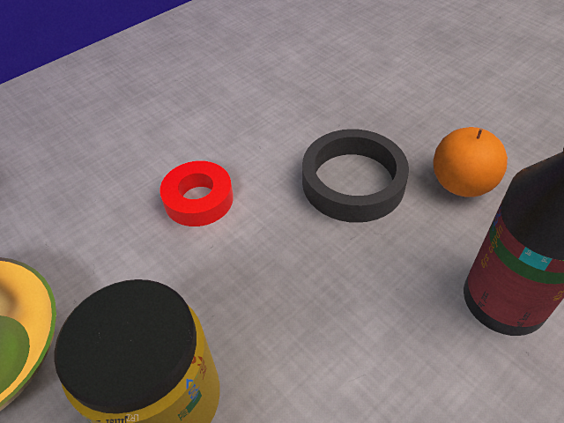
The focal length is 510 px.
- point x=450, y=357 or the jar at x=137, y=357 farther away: point x=450, y=357
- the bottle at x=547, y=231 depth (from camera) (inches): 12
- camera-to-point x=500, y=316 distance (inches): 15
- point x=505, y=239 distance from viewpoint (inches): 13
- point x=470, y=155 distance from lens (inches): 17
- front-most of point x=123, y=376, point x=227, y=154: point x=123, y=376
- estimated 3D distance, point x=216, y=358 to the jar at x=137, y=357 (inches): 4
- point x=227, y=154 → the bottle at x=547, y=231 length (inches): 12
